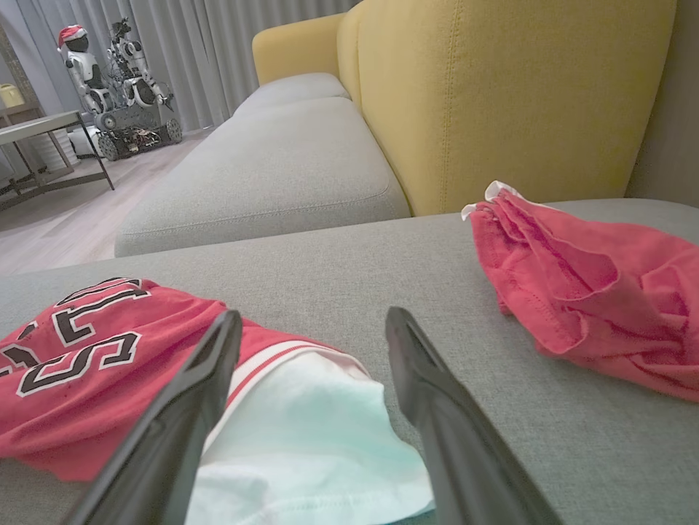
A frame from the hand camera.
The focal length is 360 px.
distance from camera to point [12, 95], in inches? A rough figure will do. 92 inches.
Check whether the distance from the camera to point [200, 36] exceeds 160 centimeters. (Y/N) Y.
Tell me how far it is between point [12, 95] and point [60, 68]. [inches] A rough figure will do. 43 inches.
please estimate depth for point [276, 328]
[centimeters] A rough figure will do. 28 centimeters.
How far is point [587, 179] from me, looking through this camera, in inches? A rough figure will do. 23 inches.
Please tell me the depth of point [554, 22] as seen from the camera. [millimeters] 465 millimeters.
